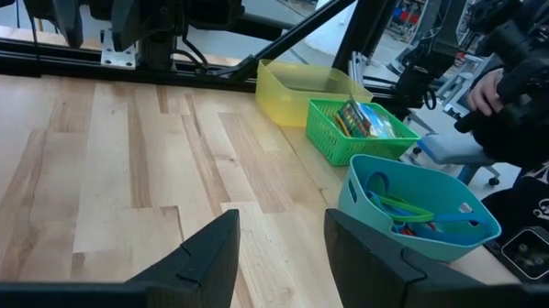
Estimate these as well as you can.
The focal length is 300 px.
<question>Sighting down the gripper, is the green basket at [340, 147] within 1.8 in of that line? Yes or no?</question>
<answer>no</answer>
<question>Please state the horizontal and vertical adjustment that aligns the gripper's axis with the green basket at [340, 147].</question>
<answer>right by 3.9 in, down by 2.2 in</answer>
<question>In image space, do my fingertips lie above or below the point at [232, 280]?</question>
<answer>above</answer>
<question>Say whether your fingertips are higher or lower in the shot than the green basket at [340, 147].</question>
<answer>lower</answer>
